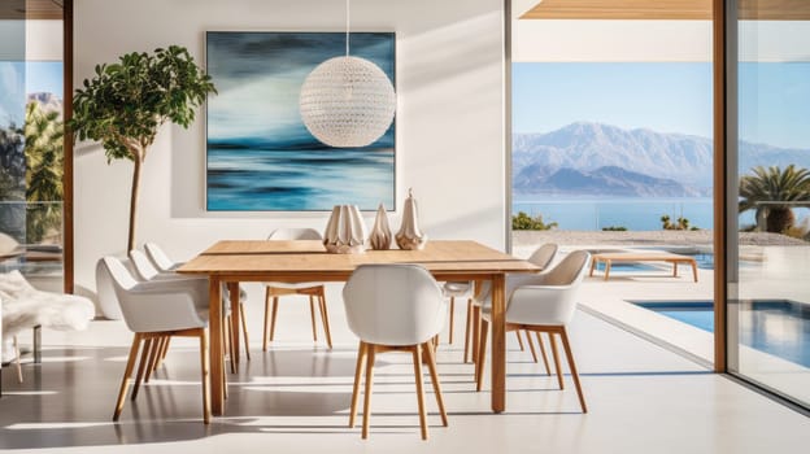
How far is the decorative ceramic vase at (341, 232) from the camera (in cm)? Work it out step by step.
Endpoints: (344, 204), (344, 253)
True span ≈ 28.1 cm
Apparent span = 253 - 204 = 49 px
Focal length ≈ 780 px
Depth = focal length * true span / apparent span = 780 * 28.1 / 49 = 447.3 cm
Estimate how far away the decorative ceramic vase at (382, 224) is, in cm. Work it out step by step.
Endpoints: (380, 204), (380, 250)
True span ≈ 28.2 cm
Apparent span = 250 - 204 = 46 px
Depth = focal length * true span / apparent span = 780 * 28.2 / 46 = 478.2 cm
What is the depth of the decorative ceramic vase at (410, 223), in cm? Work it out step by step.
Endpoints: (407, 191), (422, 248)
True span ≈ 35.6 cm
Apparent span = sqrt((422 - 407)^2 + (248 - 191)^2) = 59 px
Depth = focal length * true span / apparent span = 780 * 35.6 / 59 = 470.6 cm
